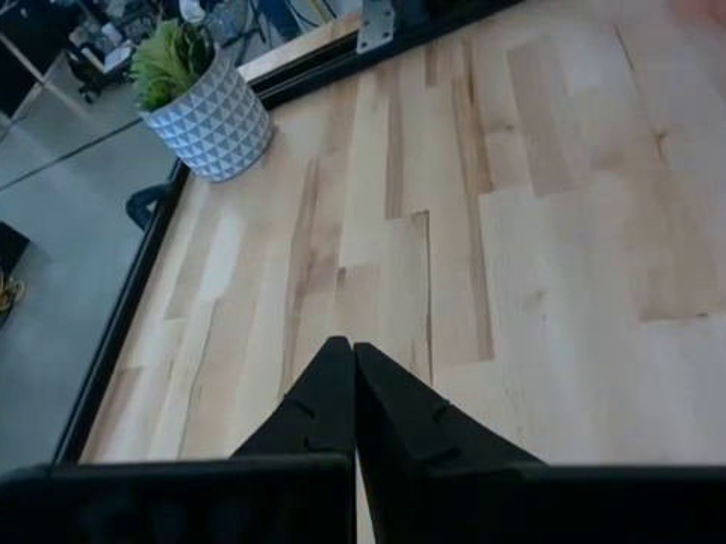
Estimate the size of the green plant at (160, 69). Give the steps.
Actual span ≈ 11.0 cm
Edge pixels: (137, 93), (201, 29)
Apparent span = √((201 - 137)² + (93 - 29)²) = 91 px
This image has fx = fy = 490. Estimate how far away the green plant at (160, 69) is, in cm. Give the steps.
Depth = focal length × actual span / apparent span = 490 × 11.0 / 91 = 59.2 cm
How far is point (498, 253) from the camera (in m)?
0.378
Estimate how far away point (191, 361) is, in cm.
48.6
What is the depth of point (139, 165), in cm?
308.3
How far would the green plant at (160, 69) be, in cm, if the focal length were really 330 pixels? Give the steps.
Depth = focal length × actual span / apparent span = 330 × 11.0 / 91 = 39.9 cm
